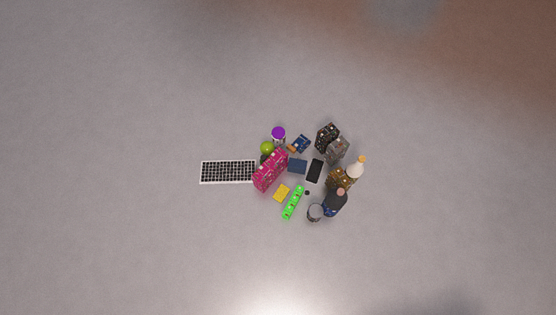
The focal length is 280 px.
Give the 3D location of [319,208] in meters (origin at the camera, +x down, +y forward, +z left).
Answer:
(0.237, 1.288, -0.194)

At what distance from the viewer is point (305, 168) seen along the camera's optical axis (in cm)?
139.9

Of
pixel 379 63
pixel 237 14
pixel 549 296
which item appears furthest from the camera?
pixel 237 14

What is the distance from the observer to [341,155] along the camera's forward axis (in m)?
1.438

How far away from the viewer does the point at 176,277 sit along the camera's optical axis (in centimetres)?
128.3

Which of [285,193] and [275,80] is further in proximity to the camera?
[275,80]

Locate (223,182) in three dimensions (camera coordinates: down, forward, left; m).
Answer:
(0.133, 1.447, 0.284)

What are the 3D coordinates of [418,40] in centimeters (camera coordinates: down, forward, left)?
(-77.5, 182.7, -93.2)

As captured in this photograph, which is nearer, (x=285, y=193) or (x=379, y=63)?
(x=285, y=193)

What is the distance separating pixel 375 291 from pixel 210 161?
1023 mm

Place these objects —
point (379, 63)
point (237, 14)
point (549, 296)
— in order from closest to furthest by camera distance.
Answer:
point (549, 296), point (379, 63), point (237, 14)

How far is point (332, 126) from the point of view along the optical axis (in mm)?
1387

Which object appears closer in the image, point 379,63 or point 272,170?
point 272,170

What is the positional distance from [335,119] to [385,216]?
59.8cm

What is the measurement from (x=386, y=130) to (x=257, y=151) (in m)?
0.742

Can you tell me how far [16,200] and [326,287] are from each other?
1641 mm

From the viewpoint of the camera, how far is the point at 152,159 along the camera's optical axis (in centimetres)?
152.3

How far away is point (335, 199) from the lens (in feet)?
3.762

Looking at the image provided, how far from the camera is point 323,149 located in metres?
1.454

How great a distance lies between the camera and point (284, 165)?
142.6 centimetres

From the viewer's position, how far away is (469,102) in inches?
64.21

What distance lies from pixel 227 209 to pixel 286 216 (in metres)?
0.309

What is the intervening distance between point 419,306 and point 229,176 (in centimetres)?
106.9
